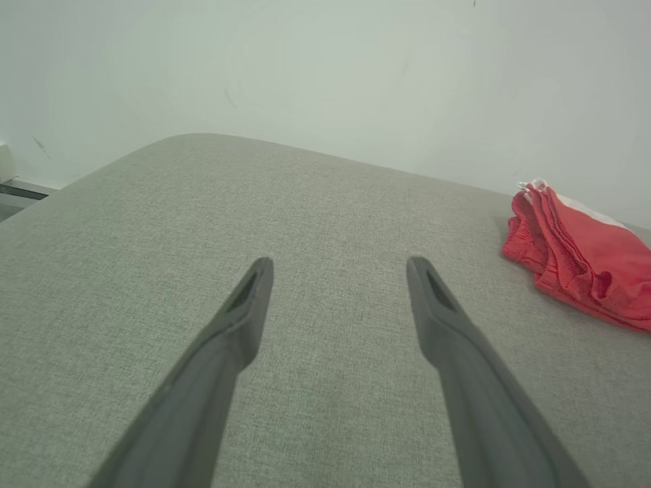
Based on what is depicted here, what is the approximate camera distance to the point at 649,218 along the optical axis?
0.641 meters

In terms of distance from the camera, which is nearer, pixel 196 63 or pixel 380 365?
pixel 380 365

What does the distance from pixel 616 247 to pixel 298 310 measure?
12.49 inches

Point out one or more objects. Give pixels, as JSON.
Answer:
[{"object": "garment", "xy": [599, 265]}]

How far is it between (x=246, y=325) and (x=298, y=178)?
33.3 cm

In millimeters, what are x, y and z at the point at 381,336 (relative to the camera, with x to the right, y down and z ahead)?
(39, 64, 224)

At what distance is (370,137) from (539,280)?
46.4 cm

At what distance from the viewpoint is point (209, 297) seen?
0.236 m

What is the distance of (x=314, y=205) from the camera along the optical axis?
34.7cm

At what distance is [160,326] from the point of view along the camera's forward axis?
0.214m

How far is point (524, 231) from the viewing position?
308 mm

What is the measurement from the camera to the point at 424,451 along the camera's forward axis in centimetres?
17.5

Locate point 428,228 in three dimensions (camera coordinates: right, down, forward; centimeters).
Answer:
(10.7, -1.7, 33.7)

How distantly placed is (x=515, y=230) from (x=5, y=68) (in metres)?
1.019

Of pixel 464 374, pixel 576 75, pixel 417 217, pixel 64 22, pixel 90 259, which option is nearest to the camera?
pixel 464 374

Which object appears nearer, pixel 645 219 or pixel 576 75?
pixel 576 75

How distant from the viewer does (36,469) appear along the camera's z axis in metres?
0.151

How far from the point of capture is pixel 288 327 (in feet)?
0.733
